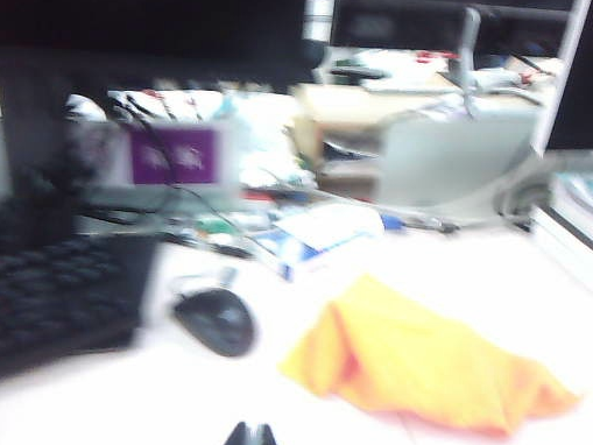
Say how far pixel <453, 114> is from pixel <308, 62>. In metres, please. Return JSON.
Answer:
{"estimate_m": 0.386}
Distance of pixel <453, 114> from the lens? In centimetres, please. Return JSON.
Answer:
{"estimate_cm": 76.9}
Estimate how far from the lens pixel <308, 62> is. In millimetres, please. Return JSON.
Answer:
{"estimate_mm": 452}
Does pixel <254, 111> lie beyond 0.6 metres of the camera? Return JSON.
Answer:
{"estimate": true}
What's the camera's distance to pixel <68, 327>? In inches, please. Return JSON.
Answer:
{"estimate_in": 18.9}
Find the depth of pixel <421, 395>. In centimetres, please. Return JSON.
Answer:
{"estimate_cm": 44.4}
